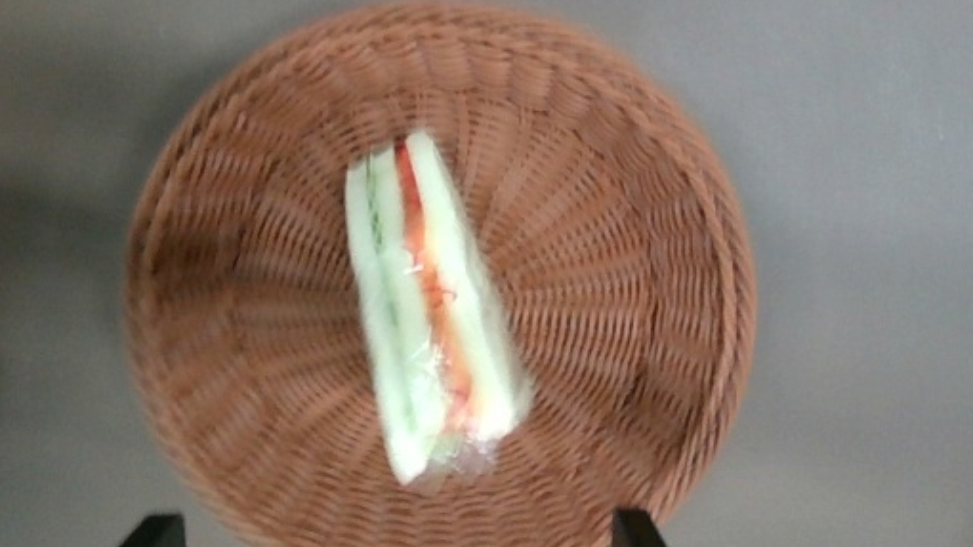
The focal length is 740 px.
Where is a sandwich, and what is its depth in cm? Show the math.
Location: (426, 313)
Edges: (360, 320), (494, 290)
Span in the image = √((494 - 360)² + (320 - 290)²) = 137 px
True span ≈ 5.7 cm
Distance = focal length × true span / span in the image = 740 × 5.7 / 137 = 30.8 cm
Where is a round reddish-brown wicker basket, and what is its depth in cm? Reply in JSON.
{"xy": [632, 161], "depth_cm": 35.2}
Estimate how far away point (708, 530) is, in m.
0.422
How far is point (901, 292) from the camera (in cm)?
39.8
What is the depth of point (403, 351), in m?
0.291
